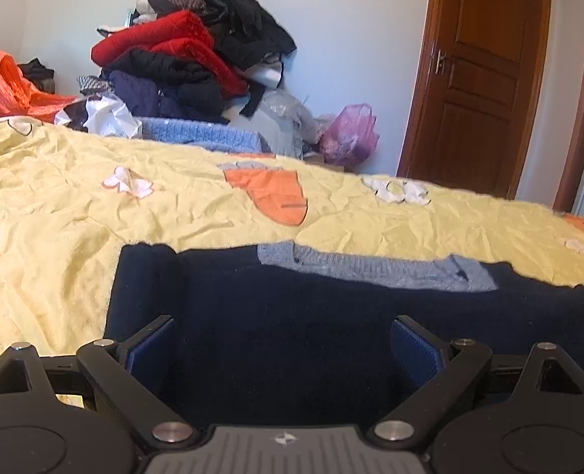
Query: Compute the depth of the grey-blue collar at (370, 270) in camera coordinates. In cm, please.
Result: 29.1 cm
Query: Straight-line distance, the small navy knitted sweater at (340, 318) to the yellow bedspread at (37, 217), in cm?
Result: 24.9 cm
Query: camera to the small navy knitted sweater at (340, 318) distance pls
In cm, please.
Result: 19.6 cm
Query: From the camera's point of view, how much farther is the pink bag at (350, 134) than the yellow bedspread at (37, 217), in cm?
Result: 157.5 cm
Query: From this vantage point, how far off is the brown door at (481, 46), in cm?
Result: 186.8 cm
Query: Give me the depth of the spot at (334, 267). In cm, please.
Result: 28.3 cm
Query: Is the spot at (107, 401) or the spot at (466, 36) the nearer one?
Result: the spot at (107, 401)
Query: Is the gap between the camera and the spot at (440, 73) smaller than 83 cm? (yes/no)
Result: no
